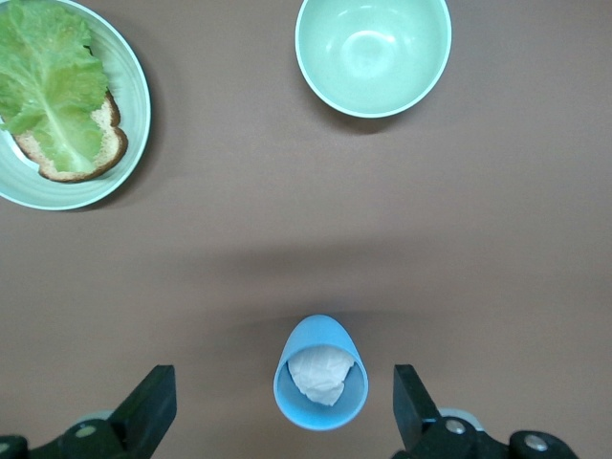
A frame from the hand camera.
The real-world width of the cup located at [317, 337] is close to 8.2 cm.
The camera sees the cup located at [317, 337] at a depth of 32.3 cm.
